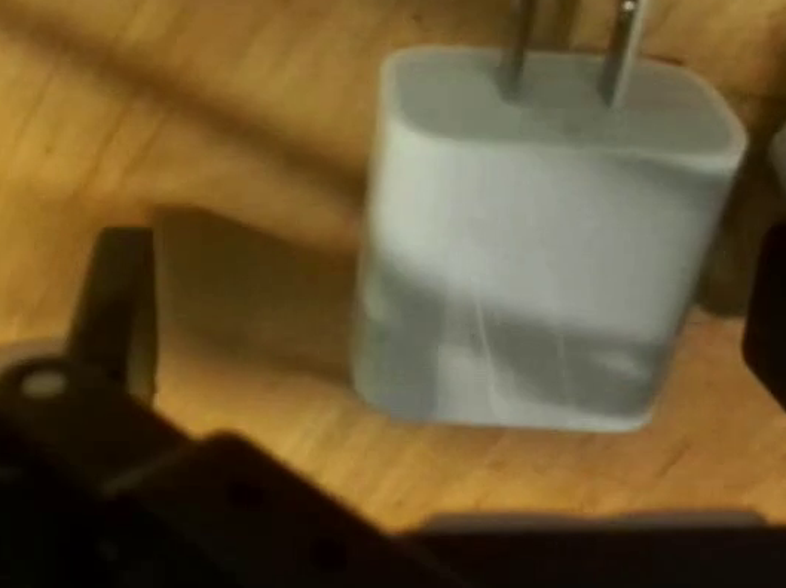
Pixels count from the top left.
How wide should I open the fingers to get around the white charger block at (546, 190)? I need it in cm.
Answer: roughly 4.1 cm
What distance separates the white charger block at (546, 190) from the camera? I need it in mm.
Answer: roughly 127 mm
